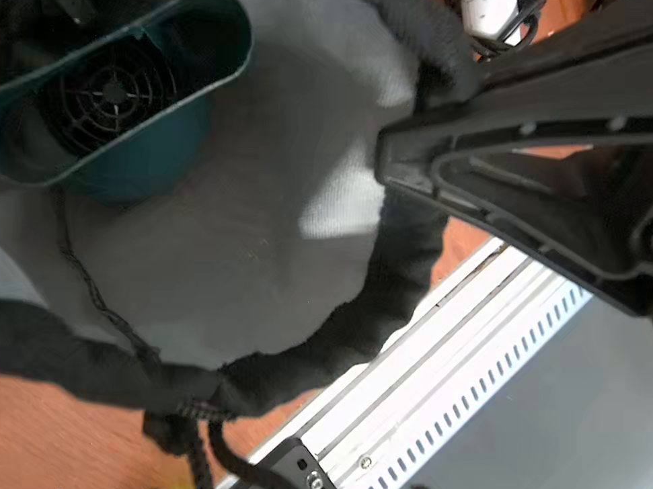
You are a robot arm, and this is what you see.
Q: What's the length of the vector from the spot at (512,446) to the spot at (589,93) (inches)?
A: ~17.4 in
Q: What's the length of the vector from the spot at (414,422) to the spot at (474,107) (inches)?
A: ~13.4 in
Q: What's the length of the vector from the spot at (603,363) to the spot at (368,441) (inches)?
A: ~11.0 in
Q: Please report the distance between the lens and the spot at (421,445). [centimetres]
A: 39.8 cm from the camera.
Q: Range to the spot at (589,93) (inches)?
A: Looks like 3.5 in.
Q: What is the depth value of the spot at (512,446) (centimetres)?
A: About 45.5 cm from the camera.
